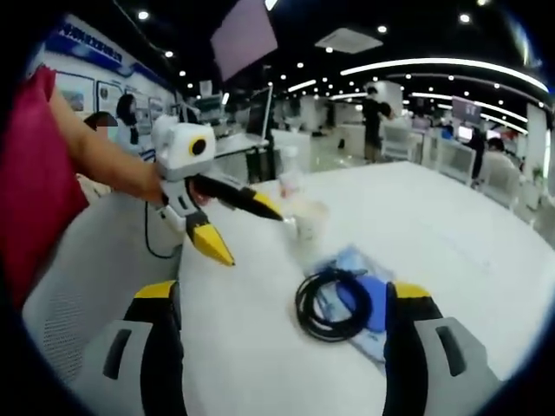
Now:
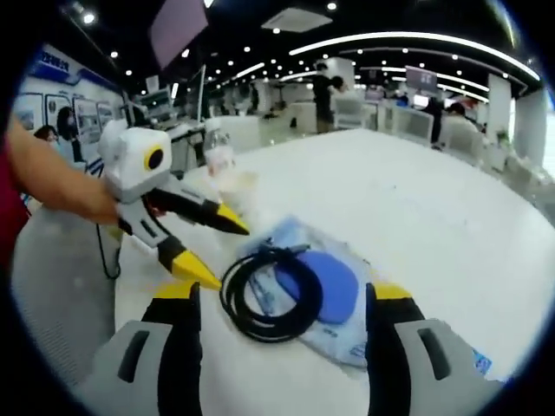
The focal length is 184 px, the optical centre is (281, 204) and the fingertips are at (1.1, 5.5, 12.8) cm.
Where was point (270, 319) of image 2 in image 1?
[329, 323]
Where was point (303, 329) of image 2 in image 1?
[353, 334]
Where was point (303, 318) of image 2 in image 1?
[355, 325]
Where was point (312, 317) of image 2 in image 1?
[362, 325]
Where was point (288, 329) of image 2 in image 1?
[342, 333]
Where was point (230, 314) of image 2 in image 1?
[298, 317]
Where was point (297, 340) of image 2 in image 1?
[348, 341]
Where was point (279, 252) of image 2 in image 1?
[341, 273]
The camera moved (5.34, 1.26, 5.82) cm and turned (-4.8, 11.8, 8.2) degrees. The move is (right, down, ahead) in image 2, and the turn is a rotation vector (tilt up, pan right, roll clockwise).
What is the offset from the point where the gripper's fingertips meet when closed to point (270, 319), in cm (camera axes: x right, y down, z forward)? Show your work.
Same point in image 1: (329, 323)
Lens distortion: too large to triangulate
Depth ≈ 15.9 cm
Right of the camera ≈ -1.1 cm
Down from the camera ≈ 11.5 cm
Offset = (right, down, depth) − fingertips = (-1.1, 11.5, 15.9) − (1.1, 5.5, 12.8) = (-2.2, 6.0, 3.1) cm
Would closing now pinch that exact spot? no
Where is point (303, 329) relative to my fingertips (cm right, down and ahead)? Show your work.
Same point in image 1: (353, 334)
Lens distortion: too large to triangulate
Depth ≈ 14.8 cm
Right of the camera ≈ 2.1 cm
Down from the camera ≈ 12.1 cm
Offset = (right, down, depth) − fingertips = (2.1, 12.1, 14.8) − (1.1, 5.5, 12.8) = (1.0, 6.6, 2.0) cm
Would closing now pinch that exact spot? no
